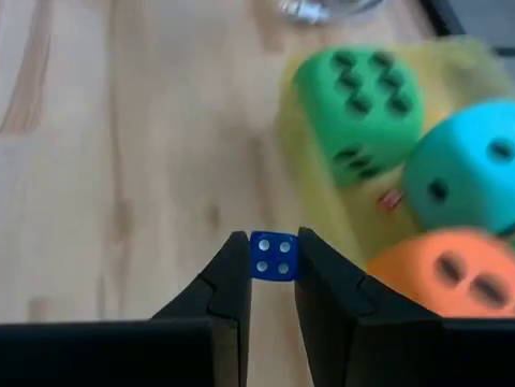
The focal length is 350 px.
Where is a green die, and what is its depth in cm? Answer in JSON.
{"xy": [357, 86], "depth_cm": 23.0}
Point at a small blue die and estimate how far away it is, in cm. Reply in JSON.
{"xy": [271, 245], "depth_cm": 10.2}
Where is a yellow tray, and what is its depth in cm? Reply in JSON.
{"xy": [462, 76], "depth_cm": 30.4}
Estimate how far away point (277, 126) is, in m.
0.310
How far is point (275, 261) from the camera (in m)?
0.101
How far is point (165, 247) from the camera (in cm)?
25.2
